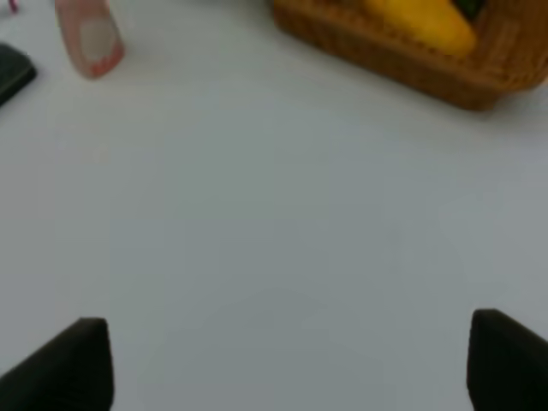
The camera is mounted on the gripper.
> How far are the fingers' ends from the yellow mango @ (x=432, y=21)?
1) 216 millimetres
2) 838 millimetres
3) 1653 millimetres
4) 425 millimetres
4
